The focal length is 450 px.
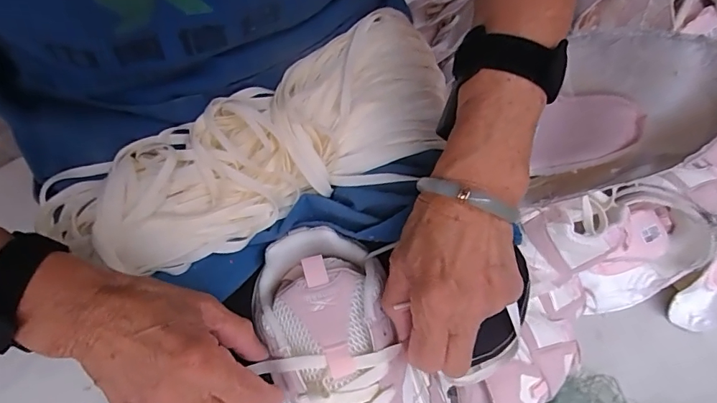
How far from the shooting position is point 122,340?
246 millimetres

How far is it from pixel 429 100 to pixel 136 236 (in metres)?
0.257

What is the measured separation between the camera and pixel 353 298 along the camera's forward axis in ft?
1.024

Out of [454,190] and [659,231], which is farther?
[659,231]

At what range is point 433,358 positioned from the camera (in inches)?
10.58

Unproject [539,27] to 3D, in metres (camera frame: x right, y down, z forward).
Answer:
(0.104, -0.101, 0.262)

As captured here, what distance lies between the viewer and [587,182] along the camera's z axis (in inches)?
13.74

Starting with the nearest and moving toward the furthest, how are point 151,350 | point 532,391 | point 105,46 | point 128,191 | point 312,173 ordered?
point 151,350 → point 105,46 → point 128,191 → point 312,173 → point 532,391

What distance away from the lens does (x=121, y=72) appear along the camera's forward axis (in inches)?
11.40

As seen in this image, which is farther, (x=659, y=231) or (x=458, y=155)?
(x=659, y=231)

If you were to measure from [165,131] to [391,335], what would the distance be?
0.228 m

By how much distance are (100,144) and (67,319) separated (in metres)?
0.151

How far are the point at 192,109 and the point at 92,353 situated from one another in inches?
7.33

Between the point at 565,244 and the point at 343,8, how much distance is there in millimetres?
378

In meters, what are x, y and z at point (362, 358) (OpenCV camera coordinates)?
(0.002, 0.101, 0.293)

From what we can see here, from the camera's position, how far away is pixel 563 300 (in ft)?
1.892

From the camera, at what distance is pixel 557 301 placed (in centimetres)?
57.2

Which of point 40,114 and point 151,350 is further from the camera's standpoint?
point 40,114

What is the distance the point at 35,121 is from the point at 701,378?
921 mm

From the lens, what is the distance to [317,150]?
0.357 metres

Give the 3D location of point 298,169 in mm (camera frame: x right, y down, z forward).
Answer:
(-48, -26, 356)

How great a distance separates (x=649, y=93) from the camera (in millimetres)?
351

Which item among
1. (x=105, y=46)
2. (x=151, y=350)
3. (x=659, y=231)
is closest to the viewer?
(x=151, y=350)
